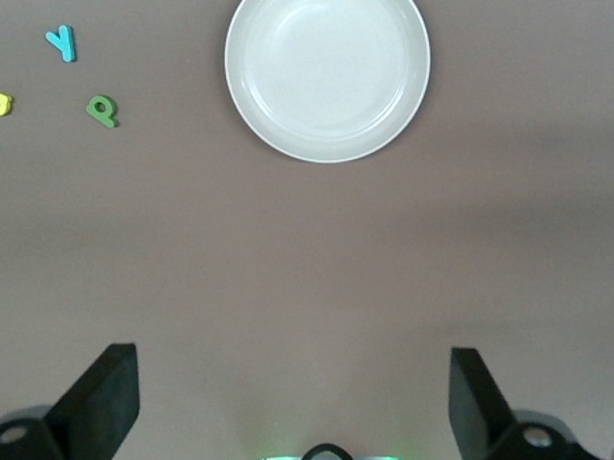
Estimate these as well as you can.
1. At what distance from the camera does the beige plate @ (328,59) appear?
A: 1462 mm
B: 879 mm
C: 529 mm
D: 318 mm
C: 529 mm
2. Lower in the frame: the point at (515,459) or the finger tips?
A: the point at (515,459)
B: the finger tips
A: the point at (515,459)
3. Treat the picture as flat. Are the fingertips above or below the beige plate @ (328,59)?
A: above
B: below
B: below
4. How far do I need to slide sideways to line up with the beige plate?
right 9 mm
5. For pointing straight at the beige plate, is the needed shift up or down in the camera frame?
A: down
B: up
B: up
